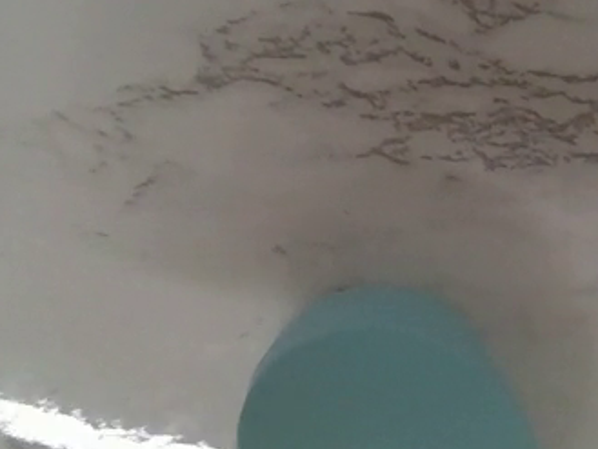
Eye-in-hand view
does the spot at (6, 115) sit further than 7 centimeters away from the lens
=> Yes.
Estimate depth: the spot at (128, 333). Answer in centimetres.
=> Estimated at 13.0 centimeters.
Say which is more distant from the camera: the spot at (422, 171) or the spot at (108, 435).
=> The spot at (108, 435) is the more distant one.
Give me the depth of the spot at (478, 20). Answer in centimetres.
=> Roughly 10.8 centimeters.
